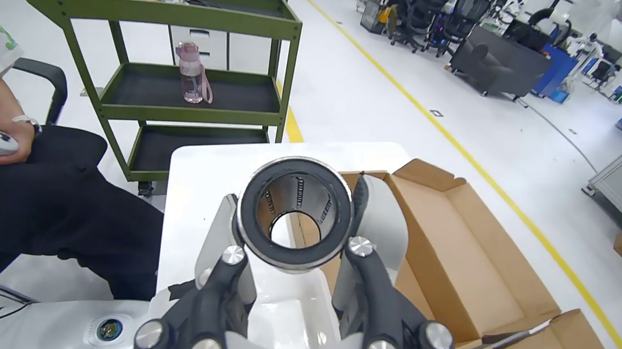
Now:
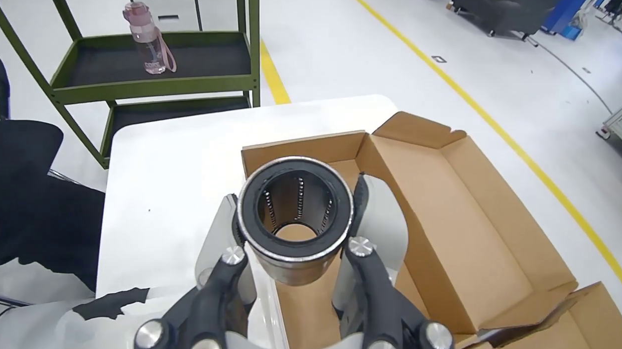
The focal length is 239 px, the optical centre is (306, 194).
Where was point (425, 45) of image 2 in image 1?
[424, 100]
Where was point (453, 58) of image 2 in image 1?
[450, 113]
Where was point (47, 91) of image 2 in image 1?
[95, 105]
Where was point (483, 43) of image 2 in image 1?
[477, 102]
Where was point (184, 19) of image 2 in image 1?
[214, 57]
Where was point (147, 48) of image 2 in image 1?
[189, 80]
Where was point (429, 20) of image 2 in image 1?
[429, 77]
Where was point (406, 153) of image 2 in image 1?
[418, 192]
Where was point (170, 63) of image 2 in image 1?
[207, 95]
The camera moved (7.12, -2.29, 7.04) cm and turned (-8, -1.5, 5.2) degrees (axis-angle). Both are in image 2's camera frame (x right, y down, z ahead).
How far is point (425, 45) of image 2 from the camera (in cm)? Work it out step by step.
In image 1: (424, 100)
Lens distortion: too large to triangulate
Estimated depth ~ 221.0 cm
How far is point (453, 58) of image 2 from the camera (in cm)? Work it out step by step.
In image 1: (450, 113)
Lens distortion: too large to triangulate
Estimated depth ~ 213.8 cm
